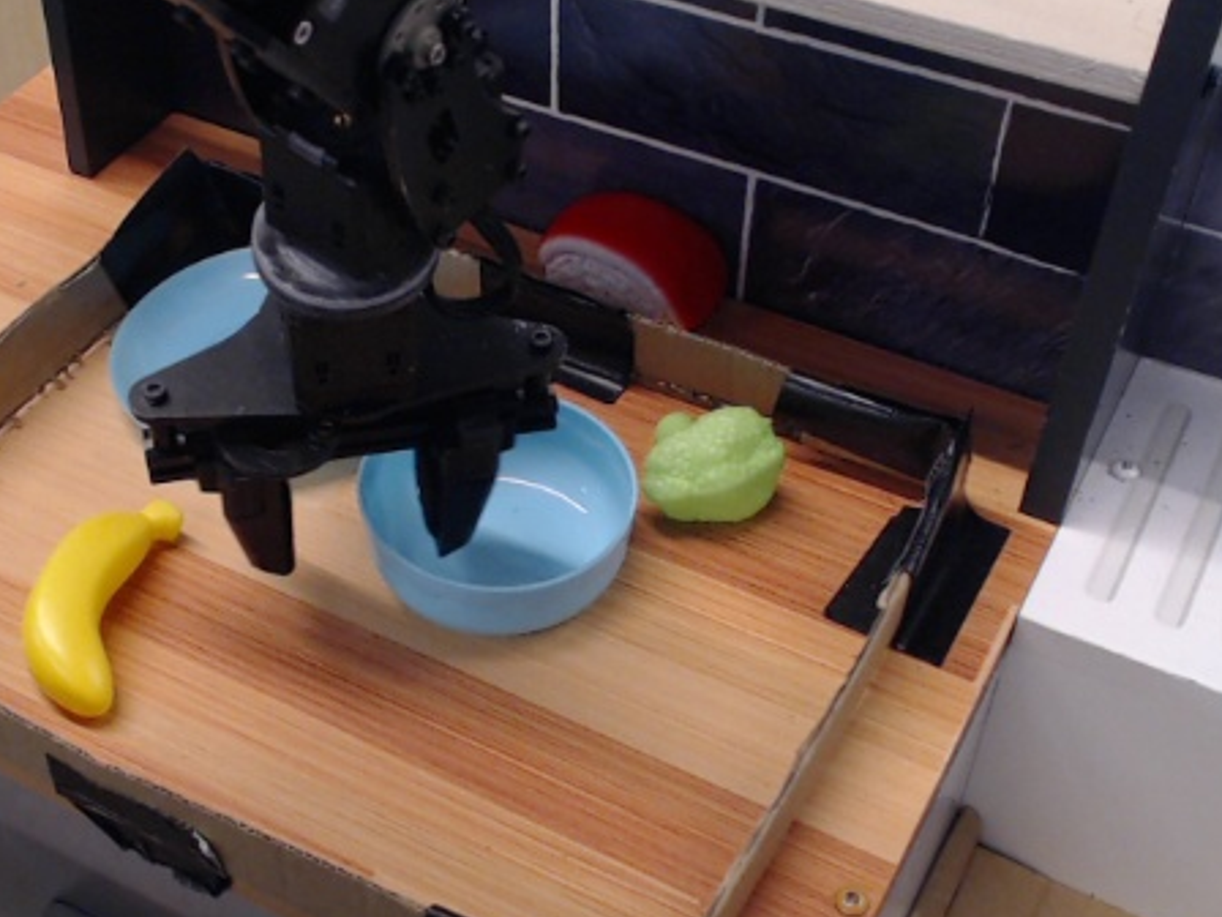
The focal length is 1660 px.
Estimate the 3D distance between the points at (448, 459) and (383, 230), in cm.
8.3
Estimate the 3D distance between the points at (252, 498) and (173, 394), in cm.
3.2
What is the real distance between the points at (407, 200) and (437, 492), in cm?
12.2
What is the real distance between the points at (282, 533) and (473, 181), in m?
0.117
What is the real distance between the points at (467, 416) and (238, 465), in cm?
5.6
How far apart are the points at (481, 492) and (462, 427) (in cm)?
2.4
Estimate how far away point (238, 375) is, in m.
0.384
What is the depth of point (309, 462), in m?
0.404
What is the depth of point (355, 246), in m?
0.328
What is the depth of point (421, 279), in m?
0.344
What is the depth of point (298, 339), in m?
0.357
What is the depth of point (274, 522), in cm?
40.5
